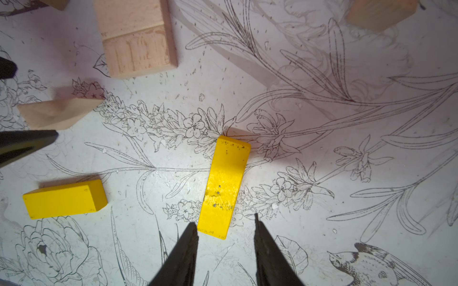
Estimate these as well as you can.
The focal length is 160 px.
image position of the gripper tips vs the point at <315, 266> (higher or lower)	higher
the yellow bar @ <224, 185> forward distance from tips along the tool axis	5.1 centimeters
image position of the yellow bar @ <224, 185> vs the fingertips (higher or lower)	higher
